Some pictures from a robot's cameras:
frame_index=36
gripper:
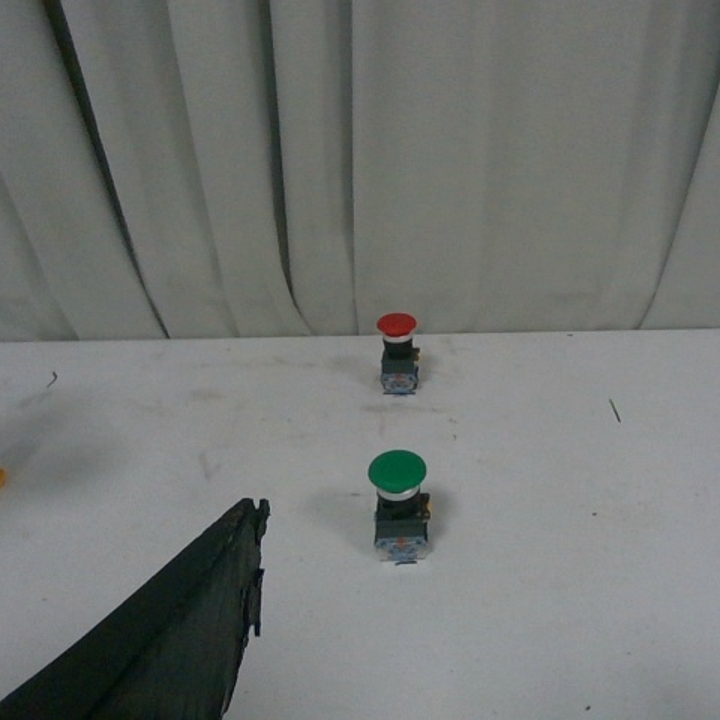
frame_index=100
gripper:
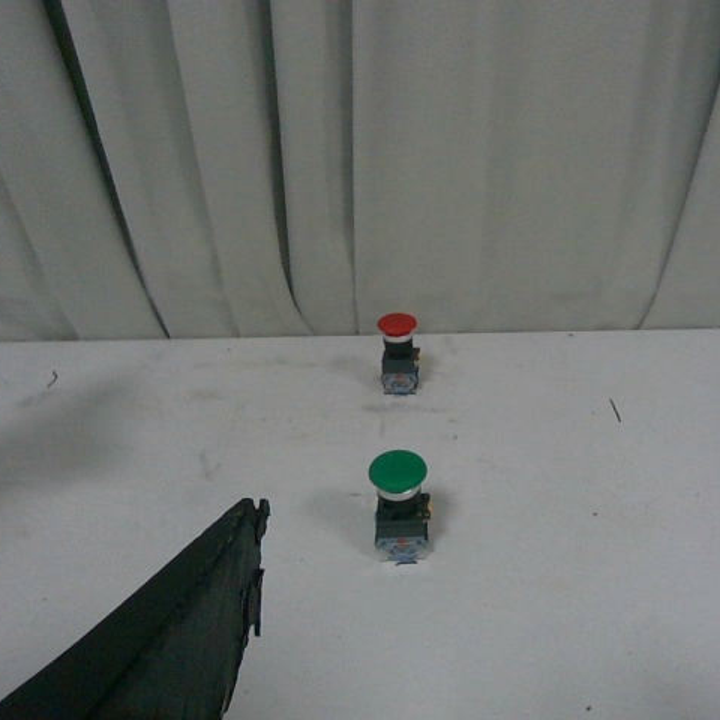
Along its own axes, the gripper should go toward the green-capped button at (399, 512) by 1.3 inches left and 8.4 inches down.
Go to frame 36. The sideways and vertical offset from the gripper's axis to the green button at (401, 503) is 1.2 inches left and 8.0 inches down.
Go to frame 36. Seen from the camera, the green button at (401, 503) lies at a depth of 15.4 inches.
